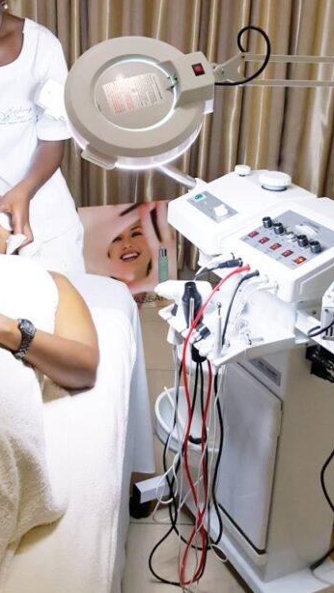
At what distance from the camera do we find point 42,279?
4.78 feet

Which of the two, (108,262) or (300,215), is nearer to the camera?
(300,215)

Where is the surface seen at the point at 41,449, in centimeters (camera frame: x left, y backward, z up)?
(19, -109, -23)

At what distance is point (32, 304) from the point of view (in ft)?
4.55

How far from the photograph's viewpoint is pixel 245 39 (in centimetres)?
251

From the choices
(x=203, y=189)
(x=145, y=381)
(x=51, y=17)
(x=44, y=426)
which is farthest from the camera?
(x=51, y=17)

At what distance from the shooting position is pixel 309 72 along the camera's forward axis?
2577mm

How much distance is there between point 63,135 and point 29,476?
128cm

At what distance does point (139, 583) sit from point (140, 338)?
550mm

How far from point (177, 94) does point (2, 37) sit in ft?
4.07

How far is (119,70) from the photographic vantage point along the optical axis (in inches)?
34.0

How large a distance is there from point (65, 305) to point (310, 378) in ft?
1.67

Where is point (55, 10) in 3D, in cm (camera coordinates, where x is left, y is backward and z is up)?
(41, -246, 104)

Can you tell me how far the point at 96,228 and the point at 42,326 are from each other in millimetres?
1416

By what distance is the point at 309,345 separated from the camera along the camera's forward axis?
1.30 metres

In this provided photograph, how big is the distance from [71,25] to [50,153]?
2.24 ft

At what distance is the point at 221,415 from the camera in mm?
1534

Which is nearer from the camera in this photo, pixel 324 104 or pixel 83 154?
pixel 83 154

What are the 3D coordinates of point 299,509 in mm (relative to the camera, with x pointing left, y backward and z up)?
(-275, -1500, -439)

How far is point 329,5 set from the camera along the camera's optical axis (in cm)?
243

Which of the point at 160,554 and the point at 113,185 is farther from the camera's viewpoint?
the point at 113,185

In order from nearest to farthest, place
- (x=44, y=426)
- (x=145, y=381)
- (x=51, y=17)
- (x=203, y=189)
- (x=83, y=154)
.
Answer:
(x=83, y=154), (x=44, y=426), (x=203, y=189), (x=145, y=381), (x=51, y=17)

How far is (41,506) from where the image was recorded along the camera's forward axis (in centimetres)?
105
